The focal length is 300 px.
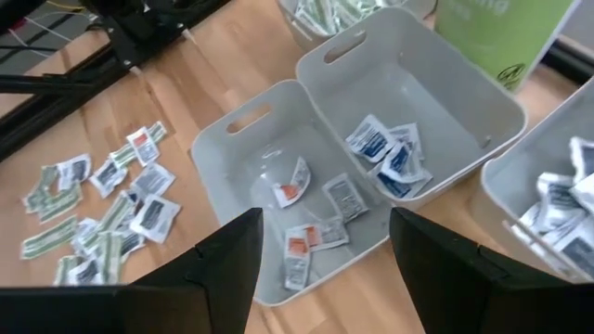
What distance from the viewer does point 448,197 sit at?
0.311 meters

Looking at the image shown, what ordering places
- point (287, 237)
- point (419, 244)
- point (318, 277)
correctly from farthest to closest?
point (287, 237)
point (318, 277)
point (419, 244)

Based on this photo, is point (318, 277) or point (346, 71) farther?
point (346, 71)

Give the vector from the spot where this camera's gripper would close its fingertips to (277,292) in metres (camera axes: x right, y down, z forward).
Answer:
(-0.035, 0.104, 0.180)

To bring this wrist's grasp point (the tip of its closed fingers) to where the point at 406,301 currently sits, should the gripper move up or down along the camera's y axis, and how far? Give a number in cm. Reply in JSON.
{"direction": "down", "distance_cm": 11.0}

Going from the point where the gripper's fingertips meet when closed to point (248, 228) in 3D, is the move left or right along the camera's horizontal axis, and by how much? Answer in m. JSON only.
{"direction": "left", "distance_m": 0.026}

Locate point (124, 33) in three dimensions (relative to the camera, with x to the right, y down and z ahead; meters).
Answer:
(-0.300, -0.223, 0.503)

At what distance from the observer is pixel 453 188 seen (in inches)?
12.30

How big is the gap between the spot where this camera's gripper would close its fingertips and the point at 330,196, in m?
0.228

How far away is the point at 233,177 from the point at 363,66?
0.212 metres

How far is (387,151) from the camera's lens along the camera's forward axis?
32.8 cm

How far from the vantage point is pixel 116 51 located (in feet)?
1.652

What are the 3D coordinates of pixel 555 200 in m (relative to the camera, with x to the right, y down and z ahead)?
(0.227, 0.031, 0.268)

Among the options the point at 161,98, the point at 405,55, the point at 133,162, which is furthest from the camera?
the point at 161,98

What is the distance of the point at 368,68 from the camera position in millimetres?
380

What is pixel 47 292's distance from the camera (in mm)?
35

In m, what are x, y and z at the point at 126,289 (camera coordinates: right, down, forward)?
(-0.021, 0.015, 0.036)

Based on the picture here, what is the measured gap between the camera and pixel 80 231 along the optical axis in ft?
1.323

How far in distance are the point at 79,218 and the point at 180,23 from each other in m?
0.342

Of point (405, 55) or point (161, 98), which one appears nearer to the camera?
point (405, 55)

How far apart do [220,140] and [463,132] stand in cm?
26.7

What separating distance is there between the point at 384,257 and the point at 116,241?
0.329 meters

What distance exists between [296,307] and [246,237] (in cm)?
25.5

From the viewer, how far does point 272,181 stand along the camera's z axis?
36.3 cm

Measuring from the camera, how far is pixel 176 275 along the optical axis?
6.0 centimetres

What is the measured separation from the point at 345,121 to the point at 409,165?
0.097 m

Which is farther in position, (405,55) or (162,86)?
(162,86)
